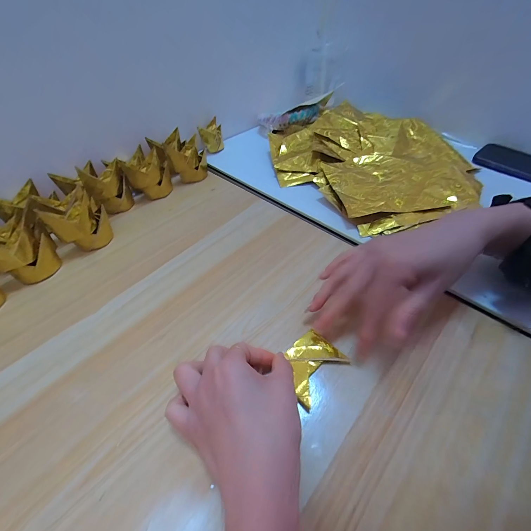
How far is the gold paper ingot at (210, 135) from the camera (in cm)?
51.1
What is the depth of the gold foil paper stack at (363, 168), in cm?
44.9
